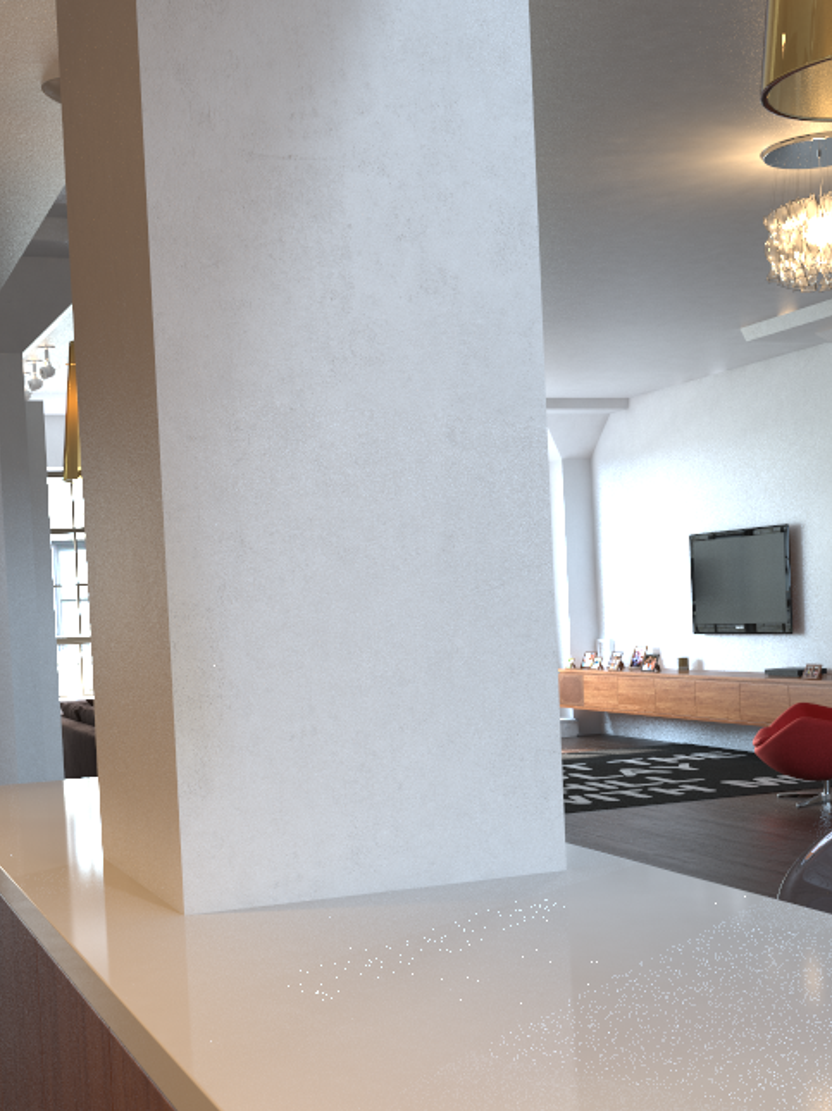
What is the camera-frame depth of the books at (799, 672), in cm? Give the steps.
Opposite edges: (764, 671), (826, 671)
True span across the line of sight: about 45.3 cm
Span in pixels = 826 - 764 = 62 px
Focal length: about 1530 px
Distance = focal length * true span / span in pixels = 1530 * 45.3 / 62 = 1117.9 cm
